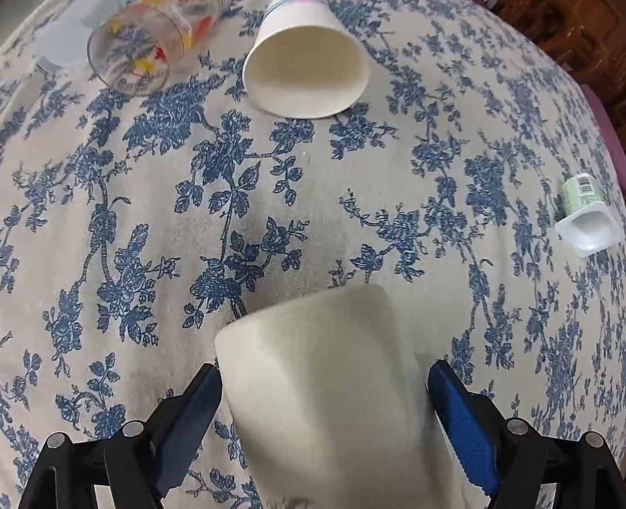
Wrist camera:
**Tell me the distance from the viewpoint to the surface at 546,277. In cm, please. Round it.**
Roughly 20 centimetres

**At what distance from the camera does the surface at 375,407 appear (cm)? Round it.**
Roughly 8 centimetres

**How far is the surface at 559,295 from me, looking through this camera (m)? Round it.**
Roughly 0.21 metres

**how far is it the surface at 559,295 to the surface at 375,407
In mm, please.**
Roughly 243 millimetres

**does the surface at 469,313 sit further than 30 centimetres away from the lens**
No

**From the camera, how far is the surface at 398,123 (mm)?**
Roughly 199 millimetres

